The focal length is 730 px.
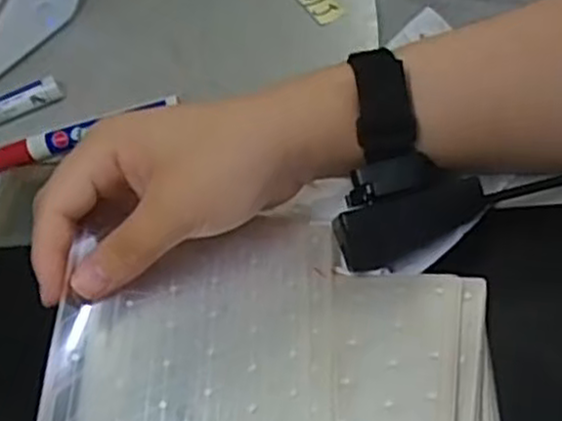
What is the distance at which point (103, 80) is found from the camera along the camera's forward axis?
1.782ft

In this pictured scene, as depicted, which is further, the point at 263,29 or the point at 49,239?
the point at 263,29

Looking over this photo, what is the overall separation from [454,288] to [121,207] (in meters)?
0.16

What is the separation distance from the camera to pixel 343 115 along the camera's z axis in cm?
32.9

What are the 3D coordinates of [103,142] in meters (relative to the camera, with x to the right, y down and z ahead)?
(-0.079, -0.030, 0.332)

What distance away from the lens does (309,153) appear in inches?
13.11

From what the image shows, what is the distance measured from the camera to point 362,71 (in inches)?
13.44

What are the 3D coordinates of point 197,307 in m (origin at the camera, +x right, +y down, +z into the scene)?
(-0.038, 0.045, 0.341)

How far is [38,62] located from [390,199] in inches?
13.10

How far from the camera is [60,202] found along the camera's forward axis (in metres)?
0.33

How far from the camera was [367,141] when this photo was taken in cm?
33.5

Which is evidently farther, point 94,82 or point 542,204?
point 94,82

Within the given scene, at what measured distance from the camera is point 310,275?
34.5 centimetres

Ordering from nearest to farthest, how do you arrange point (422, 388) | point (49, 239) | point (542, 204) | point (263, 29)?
point (422, 388)
point (49, 239)
point (542, 204)
point (263, 29)

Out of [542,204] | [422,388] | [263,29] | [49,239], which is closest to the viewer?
[422,388]

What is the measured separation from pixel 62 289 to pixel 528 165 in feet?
0.74

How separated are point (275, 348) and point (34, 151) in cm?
23.6

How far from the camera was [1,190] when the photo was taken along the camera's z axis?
471 millimetres

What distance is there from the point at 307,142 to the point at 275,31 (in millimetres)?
215

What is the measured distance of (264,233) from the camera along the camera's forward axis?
14.43 inches

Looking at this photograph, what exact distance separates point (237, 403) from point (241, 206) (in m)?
0.09

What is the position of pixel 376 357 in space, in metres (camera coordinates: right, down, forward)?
(0.041, 0.063, 0.311)

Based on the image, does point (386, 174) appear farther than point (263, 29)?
No
